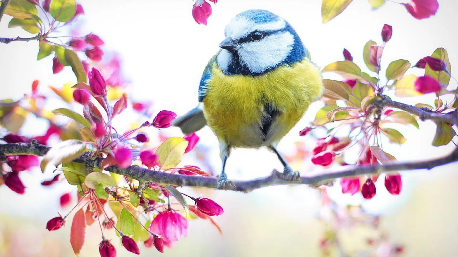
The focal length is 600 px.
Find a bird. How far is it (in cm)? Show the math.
Pixel: (254, 87)
Opposite edges: (219, 188), (279, 16)
Span in the image = √((279 - 219)² + (188 - 16)²) = 182 px
Physical span ≈ 8.8 cm
Distance from the camera = focal length · physical span / span in the image = 600 · 8.8 / 182 = 29.0 cm
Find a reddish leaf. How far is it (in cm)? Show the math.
Pixel: (78, 231)
Opposite edges: (76, 255), (80, 208)
Span in the image = √((80 - 76)² + (255 - 208)²) = 47 px
Physical span ≈ 2.0 cm
Distance from the camera = focal length · physical span / span in the image = 600 · 2.0 / 47 = 25.5 cm
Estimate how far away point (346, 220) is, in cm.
38.6
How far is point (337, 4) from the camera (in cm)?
24.5
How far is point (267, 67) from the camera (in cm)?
28.7
